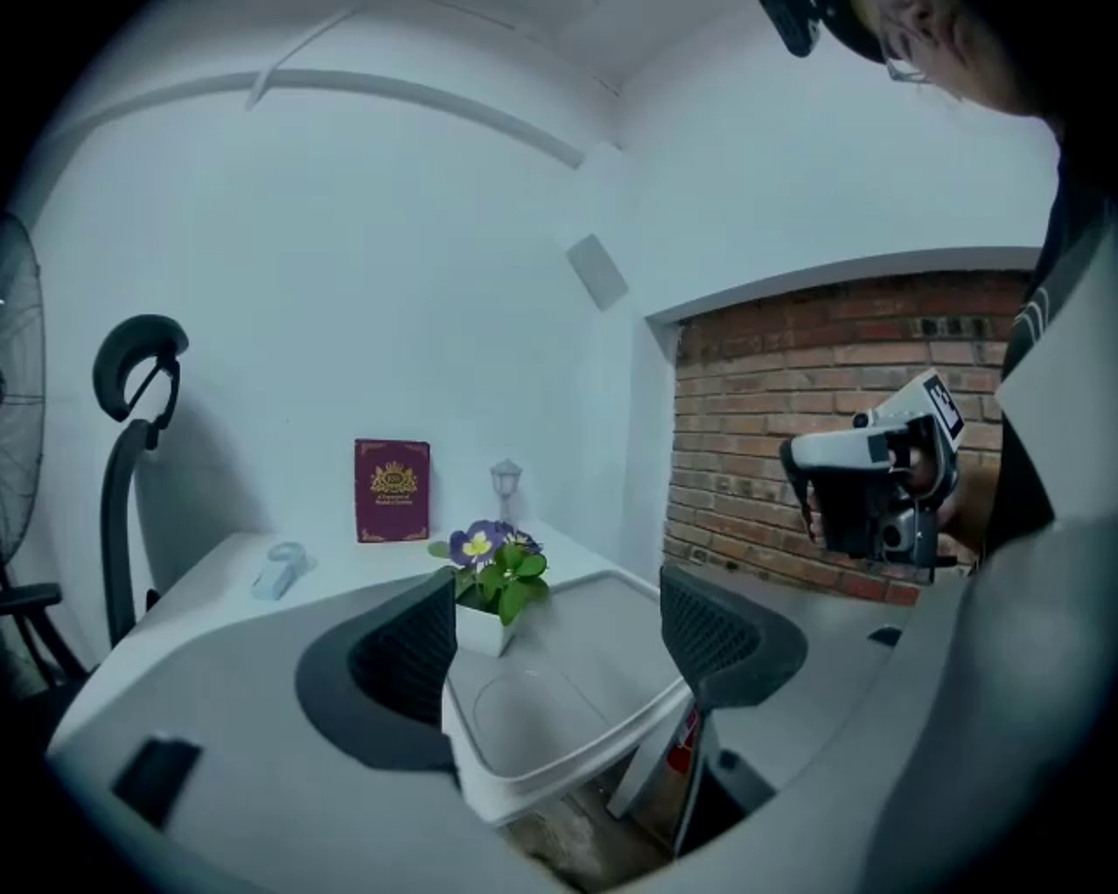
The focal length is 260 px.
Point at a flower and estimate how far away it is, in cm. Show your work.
Pixel: (472, 547)
Endpoints: (451, 558), (501, 533)
Size in the image = sqrt((501 - 451)^2 + (558 - 533)^2) = 56 px
Physical size: about 5.1 cm
Distance from the camera = focal length * physical size / size in the image = 260 * 5.1 / 56 = 23.7 cm
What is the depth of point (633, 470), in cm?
75.6
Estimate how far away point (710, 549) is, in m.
0.694
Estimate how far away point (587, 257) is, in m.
0.719
